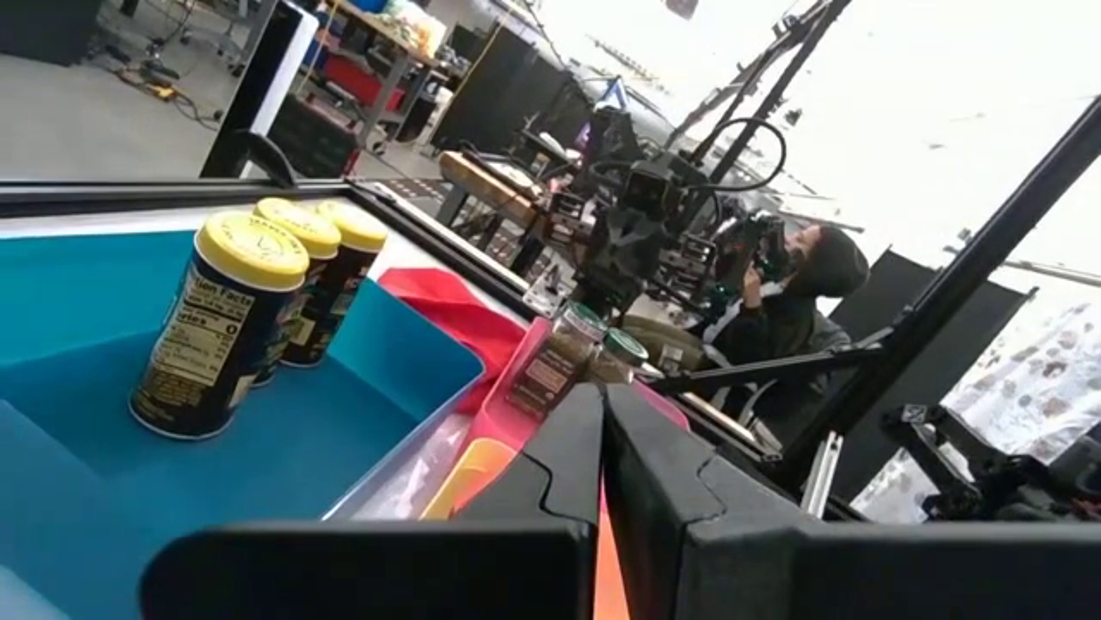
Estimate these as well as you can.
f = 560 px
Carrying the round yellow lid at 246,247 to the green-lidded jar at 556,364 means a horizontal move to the right in the frame.
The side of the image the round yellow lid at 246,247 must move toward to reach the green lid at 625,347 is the right.
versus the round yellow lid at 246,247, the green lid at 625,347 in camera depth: farther
